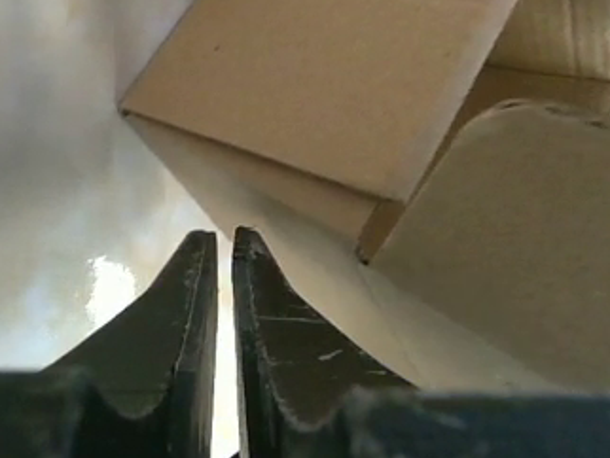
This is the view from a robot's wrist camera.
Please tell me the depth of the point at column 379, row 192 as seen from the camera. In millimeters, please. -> Roughly 114mm.
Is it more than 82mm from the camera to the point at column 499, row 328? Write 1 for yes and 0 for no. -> 1
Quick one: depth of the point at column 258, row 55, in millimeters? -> Roughly 137mm.
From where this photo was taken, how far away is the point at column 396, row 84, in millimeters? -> Roughly 122mm.
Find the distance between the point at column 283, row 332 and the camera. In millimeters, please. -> Roughly 94mm.
